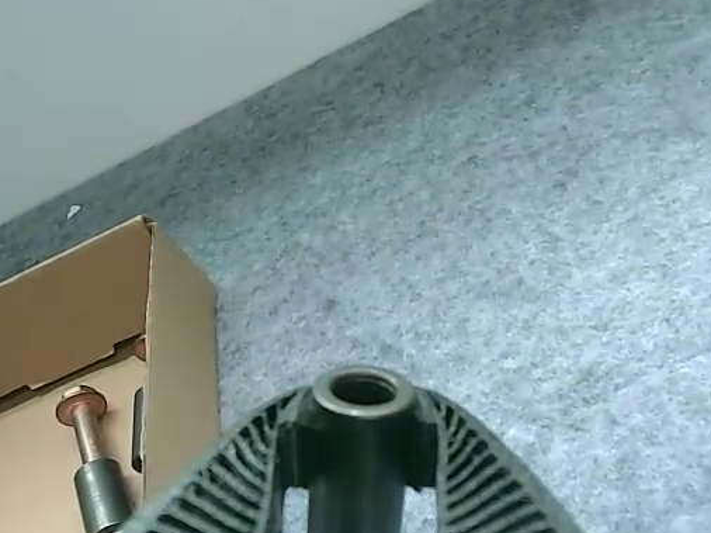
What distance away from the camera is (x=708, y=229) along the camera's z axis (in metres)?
0.228

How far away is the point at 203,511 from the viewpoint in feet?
0.297

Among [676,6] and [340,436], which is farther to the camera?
[676,6]

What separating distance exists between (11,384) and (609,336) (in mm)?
283

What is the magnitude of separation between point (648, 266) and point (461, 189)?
0.097 m

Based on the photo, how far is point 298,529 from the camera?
0.220m

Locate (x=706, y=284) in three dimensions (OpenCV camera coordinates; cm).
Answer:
(12.3, 0.6, 21.5)

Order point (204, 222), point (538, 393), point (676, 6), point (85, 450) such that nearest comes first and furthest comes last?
point (538, 393)
point (85, 450)
point (676, 6)
point (204, 222)

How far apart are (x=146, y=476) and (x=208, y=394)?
2.56 inches

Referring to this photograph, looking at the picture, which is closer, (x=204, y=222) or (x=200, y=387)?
(x=200, y=387)

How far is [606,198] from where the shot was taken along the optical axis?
25.7 cm

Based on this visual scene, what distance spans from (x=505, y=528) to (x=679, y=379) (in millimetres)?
141

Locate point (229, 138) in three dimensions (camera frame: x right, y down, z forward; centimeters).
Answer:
(-8.0, -8.1, 41.3)

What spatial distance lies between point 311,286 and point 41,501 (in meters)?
0.149

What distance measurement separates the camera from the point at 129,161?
0.449 metres

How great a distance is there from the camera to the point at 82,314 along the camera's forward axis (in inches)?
12.18

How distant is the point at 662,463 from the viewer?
18.6 cm

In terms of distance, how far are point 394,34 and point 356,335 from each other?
0.747 ft

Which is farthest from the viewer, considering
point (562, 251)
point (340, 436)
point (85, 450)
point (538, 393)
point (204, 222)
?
point (204, 222)

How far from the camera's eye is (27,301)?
30.5 centimetres

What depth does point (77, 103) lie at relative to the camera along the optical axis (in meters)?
0.424

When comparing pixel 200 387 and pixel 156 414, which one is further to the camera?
pixel 200 387

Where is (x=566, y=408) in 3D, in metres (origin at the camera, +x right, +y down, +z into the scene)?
(0.071, 0.048, 0.209)
